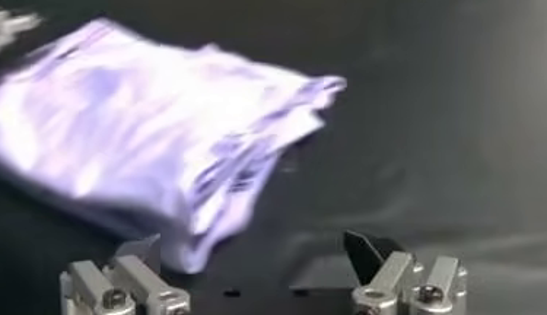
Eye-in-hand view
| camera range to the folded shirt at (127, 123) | 0.337 meters |
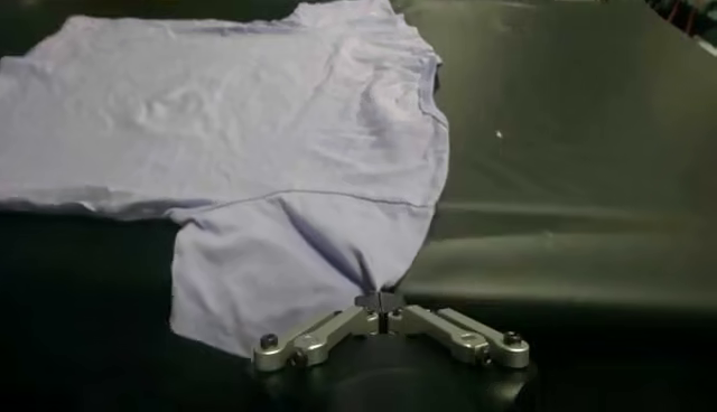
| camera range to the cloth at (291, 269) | 0.271 meters |
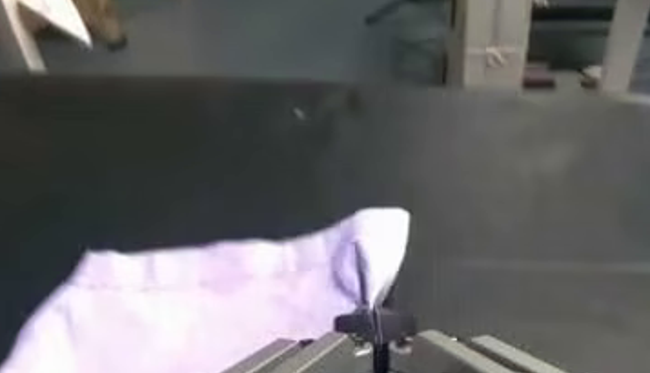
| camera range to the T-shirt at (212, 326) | 0.262 meters |
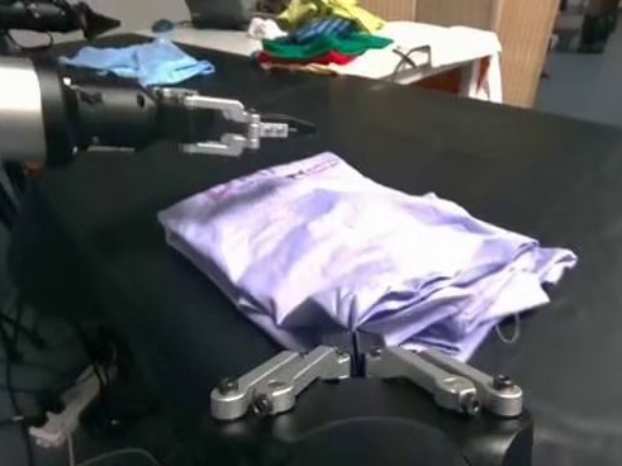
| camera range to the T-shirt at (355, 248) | 0.289 meters |
